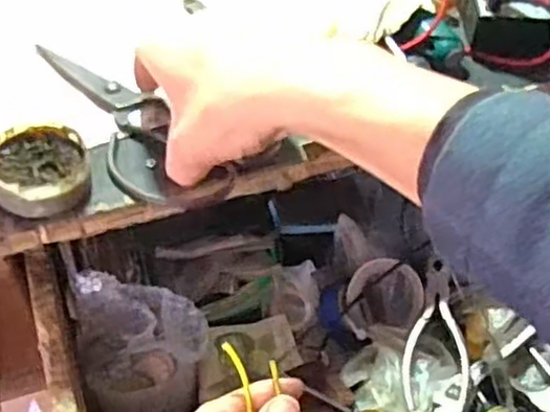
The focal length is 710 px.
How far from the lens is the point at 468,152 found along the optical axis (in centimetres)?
27.1

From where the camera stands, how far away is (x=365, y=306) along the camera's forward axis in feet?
1.841

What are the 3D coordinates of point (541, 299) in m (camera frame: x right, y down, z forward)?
(0.099, 0.035, 0.264)

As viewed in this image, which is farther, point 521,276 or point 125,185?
point 125,185

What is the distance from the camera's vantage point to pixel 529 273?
265 millimetres

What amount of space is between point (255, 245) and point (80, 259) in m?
0.129

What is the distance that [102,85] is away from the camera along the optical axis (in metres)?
0.464

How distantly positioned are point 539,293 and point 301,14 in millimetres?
319

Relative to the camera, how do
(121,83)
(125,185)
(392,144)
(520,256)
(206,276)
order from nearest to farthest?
(520,256) → (392,144) → (125,185) → (121,83) → (206,276)

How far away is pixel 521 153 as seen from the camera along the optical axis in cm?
26.3

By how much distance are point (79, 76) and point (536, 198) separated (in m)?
0.320

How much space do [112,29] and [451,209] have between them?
328 millimetres

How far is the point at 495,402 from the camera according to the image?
1.651 ft

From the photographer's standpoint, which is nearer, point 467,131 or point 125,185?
point 467,131

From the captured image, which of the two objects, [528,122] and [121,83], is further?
[121,83]

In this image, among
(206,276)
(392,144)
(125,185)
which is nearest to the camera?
(392,144)

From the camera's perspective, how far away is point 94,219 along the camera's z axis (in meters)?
0.399

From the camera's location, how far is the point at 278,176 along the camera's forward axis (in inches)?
16.85

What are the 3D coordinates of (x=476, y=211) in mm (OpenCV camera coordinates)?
(78, 2, 274)

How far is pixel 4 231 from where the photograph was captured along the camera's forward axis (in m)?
0.391

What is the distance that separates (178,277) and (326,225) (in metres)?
0.121

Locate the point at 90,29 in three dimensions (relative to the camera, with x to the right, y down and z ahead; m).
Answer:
(-0.133, -0.128, 0.516)

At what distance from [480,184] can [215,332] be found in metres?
0.314
